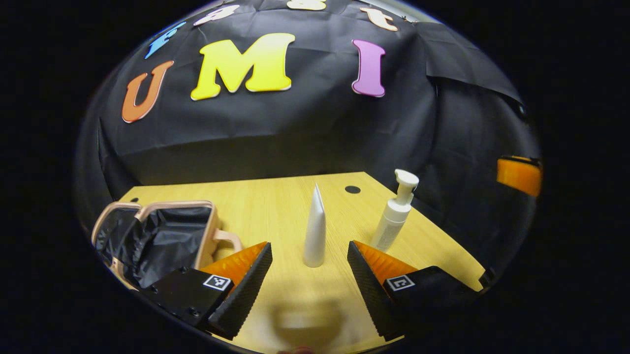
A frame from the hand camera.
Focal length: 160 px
Less than 0.77 m between the lens and the point at 363,210? (yes/no)
yes

Less than 0.3 m between the lens and the point at 280,267? (yes/no)
yes

Less than 0.8 m between the lens and the point at 361,155? (yes/no)
yes

Less than 1 m between the lens and the point at 372,188? (yes/no)
yes

Less than 0.2 m between the lens and the point at 377,215? (yes/no)
no

Less than 0.2 m between the lens and the point at 307,91? (yes/no)
no

